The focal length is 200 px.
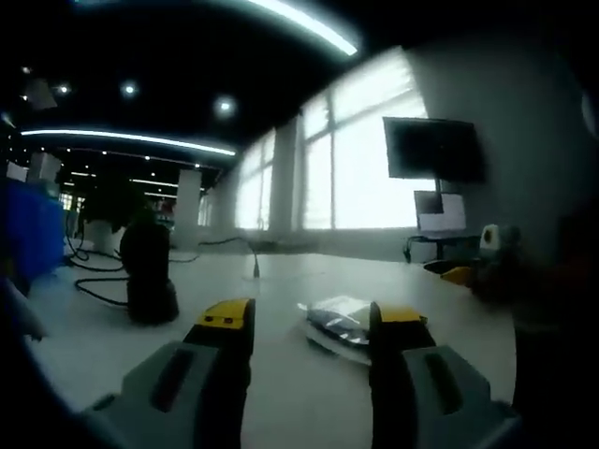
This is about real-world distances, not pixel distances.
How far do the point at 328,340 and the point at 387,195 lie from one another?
60.29 inches

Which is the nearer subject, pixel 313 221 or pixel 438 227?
pixel 438 227

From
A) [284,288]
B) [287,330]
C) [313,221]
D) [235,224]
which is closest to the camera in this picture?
[287,330]

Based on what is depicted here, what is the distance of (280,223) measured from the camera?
2.709 metres

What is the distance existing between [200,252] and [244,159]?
3.486m

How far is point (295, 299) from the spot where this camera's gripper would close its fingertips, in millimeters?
327

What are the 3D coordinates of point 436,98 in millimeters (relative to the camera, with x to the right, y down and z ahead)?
(1059, -971, 1116)

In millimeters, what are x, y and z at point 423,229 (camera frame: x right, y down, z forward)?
(630, 55, 924)

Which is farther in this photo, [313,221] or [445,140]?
[313,221]

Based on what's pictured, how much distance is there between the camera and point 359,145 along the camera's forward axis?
5.953ft

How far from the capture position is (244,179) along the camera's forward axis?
398.3 centimetres

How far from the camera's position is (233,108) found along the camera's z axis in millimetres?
2790

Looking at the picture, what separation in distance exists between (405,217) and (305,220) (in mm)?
1245

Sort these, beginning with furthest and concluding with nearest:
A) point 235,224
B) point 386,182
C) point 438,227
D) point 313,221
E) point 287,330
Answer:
point 235,224 → point 313,221 → point 386,182 → point 438,227 → point 287,330

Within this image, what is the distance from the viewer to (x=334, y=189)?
2038mm

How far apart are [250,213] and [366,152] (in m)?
2.452

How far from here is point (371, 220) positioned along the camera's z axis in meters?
1.667

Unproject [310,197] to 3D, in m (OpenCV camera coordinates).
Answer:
(0.062, -0.254, 2.346)

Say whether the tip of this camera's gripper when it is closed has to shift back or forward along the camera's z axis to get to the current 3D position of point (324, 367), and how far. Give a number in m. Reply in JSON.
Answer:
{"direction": "forward", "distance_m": 0.043}

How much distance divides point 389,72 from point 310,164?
1466 mm

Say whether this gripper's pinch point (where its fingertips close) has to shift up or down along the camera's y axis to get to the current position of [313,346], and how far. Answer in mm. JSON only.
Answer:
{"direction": "down", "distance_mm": 110}

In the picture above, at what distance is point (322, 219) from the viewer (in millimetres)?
2151

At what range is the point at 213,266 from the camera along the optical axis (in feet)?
2.539

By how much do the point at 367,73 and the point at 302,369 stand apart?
8.090ft

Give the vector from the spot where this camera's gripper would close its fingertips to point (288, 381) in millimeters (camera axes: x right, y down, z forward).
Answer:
(-13, 101, 16)

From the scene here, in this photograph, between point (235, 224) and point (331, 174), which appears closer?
point (331, 174)

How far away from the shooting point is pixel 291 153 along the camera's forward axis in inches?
105.30
